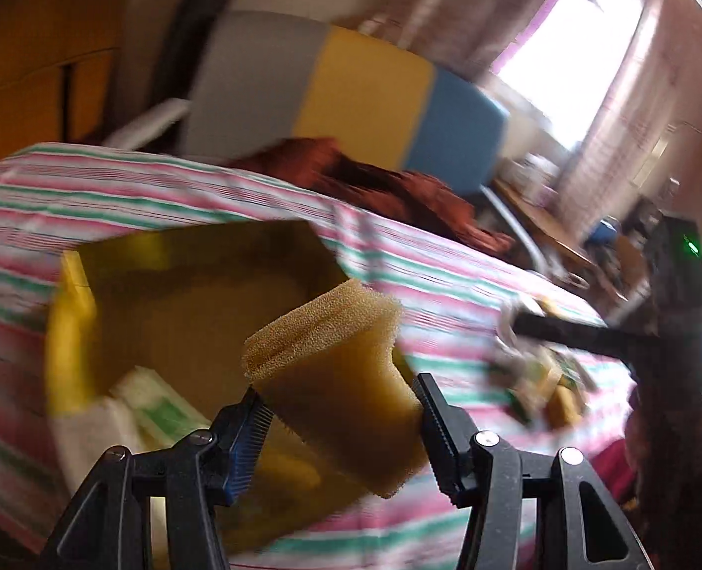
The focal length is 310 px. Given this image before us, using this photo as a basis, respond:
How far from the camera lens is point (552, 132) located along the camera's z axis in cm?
126.0

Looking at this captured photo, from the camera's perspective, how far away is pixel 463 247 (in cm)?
61.1

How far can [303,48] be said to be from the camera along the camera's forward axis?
2.451ft

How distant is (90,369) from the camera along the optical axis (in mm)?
185

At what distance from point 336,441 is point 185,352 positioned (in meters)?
0.206

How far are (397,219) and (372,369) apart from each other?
1.923 ft

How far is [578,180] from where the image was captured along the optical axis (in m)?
1.276

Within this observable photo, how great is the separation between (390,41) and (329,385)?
50.17 inches

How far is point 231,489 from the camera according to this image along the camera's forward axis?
2.35 inches

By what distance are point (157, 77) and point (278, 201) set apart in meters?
0.855

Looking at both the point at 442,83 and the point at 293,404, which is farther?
the point at 442,83

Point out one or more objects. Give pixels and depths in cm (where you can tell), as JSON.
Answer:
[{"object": "open yellow box", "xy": [66, 348]}, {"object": "yellow sponge", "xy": [335, 372], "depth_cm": 8.4}]

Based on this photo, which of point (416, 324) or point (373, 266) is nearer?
point (416, 324)

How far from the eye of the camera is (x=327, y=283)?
1.091 ft

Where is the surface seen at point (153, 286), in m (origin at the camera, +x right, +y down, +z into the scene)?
(-0.204, 0.000, 0.270)

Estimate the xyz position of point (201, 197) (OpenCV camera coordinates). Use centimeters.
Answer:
(-21.7, -13.0, 39.8)

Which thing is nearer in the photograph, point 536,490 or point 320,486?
point 536,490

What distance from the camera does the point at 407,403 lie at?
94mm
